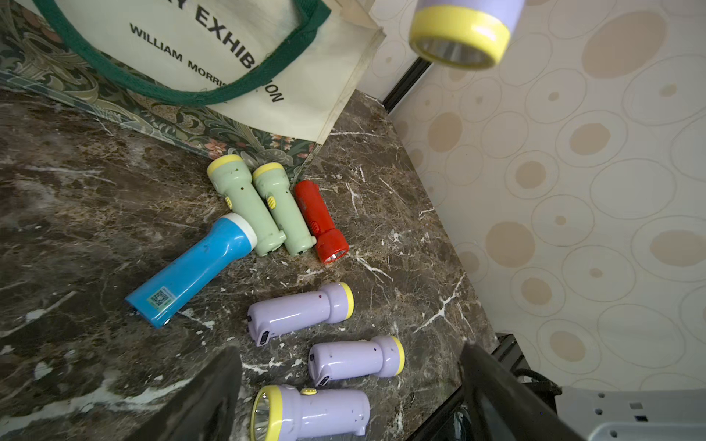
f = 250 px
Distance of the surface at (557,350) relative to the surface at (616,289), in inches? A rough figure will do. 7
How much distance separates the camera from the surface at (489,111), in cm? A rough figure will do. 63
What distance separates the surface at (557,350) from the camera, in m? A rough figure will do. 0.54
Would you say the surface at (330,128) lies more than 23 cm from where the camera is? yes
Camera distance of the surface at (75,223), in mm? 224
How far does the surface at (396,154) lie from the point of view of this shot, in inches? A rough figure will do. 27
